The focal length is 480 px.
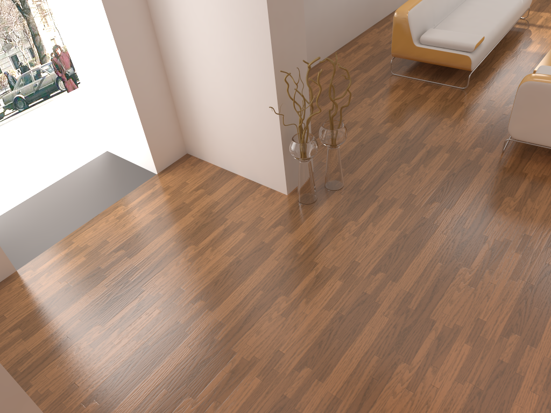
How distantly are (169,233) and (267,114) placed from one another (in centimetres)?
111

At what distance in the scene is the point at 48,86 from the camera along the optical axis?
5.23 metres

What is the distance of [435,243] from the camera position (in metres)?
3.13

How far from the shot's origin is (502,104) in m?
4.34

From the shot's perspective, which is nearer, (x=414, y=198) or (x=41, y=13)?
(x=414, y=198)

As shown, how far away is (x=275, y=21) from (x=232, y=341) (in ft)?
6.21

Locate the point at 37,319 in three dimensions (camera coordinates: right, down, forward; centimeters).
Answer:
(-148, 70, 297)

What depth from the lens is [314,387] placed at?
2452mm

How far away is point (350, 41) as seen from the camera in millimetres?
5764

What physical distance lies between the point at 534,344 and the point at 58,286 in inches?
113

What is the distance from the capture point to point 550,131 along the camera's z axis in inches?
136

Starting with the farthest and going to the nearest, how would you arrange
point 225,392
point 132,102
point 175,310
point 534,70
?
1. point 534,70
2. point 132,102
3. point 175,310
4. point 225,392

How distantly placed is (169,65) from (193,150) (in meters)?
0.77

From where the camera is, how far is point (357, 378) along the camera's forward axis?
247 centimetres

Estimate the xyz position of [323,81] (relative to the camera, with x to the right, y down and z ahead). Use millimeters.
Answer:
(502, -1319, 5033)

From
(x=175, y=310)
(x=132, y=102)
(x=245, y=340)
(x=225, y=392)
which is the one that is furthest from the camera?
(x=132, y=102)

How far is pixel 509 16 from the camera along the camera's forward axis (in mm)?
5025

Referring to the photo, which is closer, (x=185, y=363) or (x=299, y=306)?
(x=185, y=363)

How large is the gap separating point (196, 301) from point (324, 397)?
3.24 feet

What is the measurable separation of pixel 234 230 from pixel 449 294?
4.89ft

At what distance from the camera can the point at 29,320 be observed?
9.76 feet

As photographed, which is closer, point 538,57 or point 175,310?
point 175,310

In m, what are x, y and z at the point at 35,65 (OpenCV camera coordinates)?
(-2.53, -1.49, 5.03)
